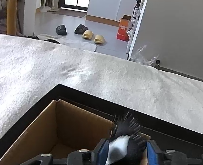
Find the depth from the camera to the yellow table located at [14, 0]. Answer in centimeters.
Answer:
Estimated at 92 cm.
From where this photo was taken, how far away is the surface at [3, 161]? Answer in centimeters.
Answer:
About 15 cm from the camera.
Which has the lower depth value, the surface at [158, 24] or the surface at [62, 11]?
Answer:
The surface at [158, 24] is nearer the lens.
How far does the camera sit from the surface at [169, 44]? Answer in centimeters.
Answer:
About 136 cm from the camera.
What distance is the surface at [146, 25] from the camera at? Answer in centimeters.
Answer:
Depth: 133 cm.
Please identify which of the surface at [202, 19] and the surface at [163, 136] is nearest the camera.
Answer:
It looks like the surface at [163, 136] is nearer.
